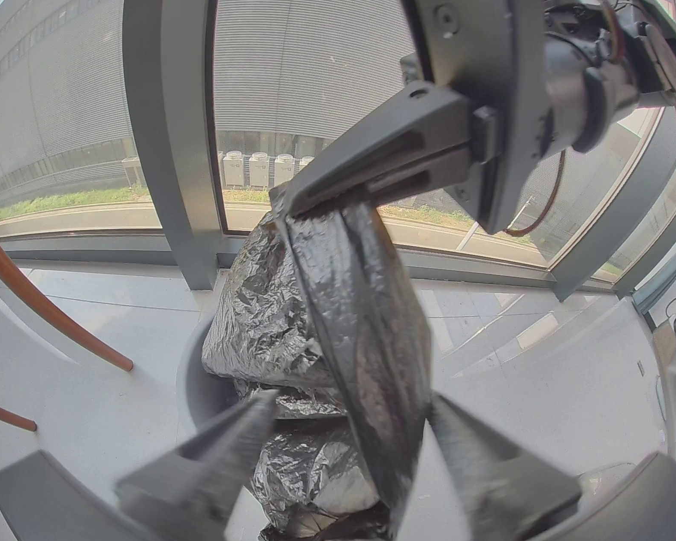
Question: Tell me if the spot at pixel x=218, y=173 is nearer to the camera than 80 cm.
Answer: Yes

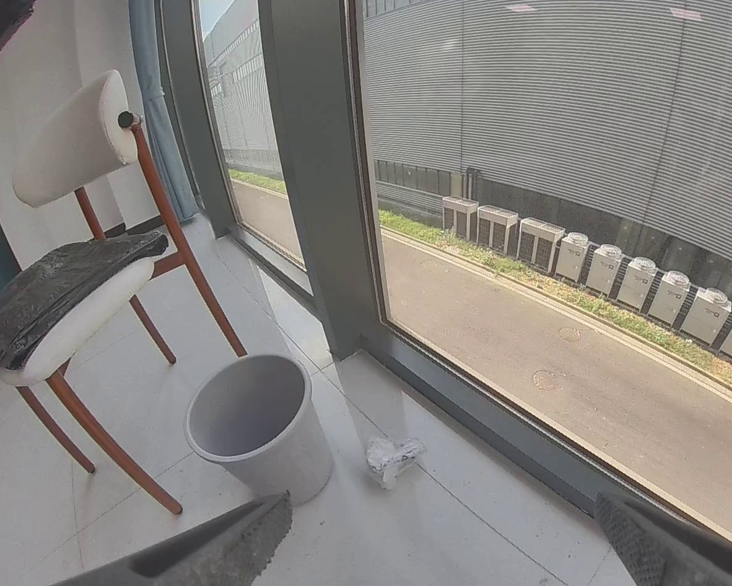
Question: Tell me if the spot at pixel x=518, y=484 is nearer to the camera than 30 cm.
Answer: No

